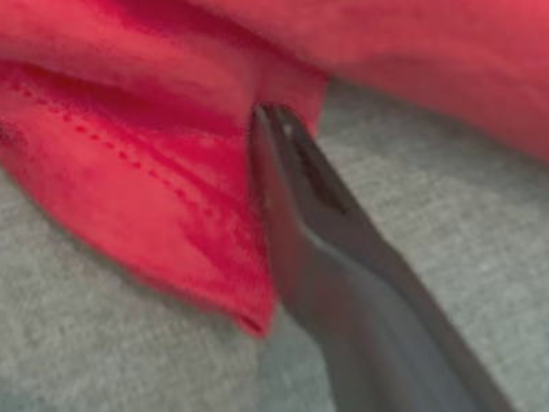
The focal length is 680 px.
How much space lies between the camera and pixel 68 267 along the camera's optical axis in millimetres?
88

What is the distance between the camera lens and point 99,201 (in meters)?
0.089

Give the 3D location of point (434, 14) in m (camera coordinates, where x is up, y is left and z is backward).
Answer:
(0.024, -0.019, -0.088)

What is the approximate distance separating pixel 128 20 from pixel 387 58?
1.35 inches

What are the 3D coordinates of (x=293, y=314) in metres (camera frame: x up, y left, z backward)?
(-0.013, -0.002, -0.090)

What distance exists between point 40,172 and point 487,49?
5.9 cm

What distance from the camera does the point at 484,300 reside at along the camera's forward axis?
0.393 ft

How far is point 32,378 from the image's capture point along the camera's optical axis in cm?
8.5

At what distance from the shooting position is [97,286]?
9.0 centimetres

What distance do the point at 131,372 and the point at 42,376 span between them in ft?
0.039

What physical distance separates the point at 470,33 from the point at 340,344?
1.62 inches

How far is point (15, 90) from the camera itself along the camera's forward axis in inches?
3.39

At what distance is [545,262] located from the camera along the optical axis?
12.7 cm

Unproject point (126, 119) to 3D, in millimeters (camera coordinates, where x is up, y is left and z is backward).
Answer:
(12, 20, -93)

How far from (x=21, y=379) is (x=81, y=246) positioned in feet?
0.060

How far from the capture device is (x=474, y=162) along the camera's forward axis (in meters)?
0.123

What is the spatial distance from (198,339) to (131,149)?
0.090 feet

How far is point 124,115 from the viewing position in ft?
0.304
